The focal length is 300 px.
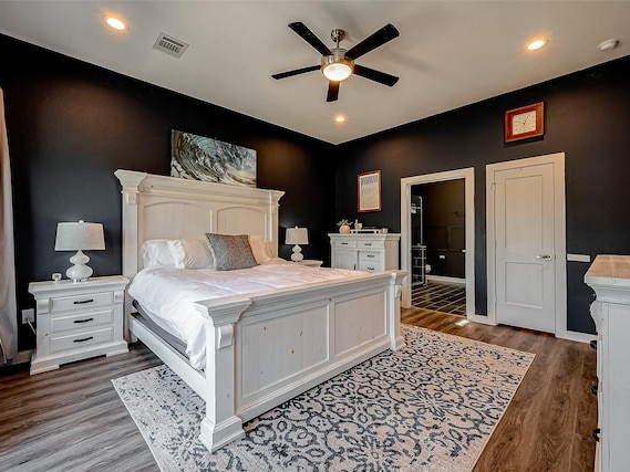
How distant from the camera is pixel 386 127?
4.83 metres

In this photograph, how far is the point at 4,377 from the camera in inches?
92.1

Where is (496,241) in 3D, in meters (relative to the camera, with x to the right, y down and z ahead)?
(2.29, 0.07, 3.79)

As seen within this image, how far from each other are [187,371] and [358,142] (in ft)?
15.2

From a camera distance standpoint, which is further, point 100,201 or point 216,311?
point 100,201

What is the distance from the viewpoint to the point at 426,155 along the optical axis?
4459 mm

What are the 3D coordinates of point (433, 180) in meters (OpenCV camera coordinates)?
(1.73, -0.81, 4.39)

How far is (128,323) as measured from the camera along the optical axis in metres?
3.03

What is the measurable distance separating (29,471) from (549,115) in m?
5.15

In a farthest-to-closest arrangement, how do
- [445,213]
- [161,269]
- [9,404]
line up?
[445,213]
[161,269]
[9,404]

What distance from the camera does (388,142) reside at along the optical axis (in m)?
4.96

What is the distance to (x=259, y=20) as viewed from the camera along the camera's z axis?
2359 millimetres

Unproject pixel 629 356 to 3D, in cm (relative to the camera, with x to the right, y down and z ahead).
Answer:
(97, 37, 93)

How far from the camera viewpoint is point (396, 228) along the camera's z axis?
485cm

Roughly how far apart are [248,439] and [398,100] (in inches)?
152

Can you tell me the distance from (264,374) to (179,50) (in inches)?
114

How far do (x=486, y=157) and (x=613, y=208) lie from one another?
1.37 m

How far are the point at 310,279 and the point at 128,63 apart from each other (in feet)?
9.26

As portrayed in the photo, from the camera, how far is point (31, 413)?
1.87 meters

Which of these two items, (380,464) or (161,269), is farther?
(161,269)

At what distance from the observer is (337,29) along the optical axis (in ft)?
7.97

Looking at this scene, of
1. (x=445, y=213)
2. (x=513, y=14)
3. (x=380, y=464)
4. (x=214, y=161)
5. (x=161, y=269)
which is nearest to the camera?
(x=380, y=464)

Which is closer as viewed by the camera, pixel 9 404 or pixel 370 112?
pixel 9 404
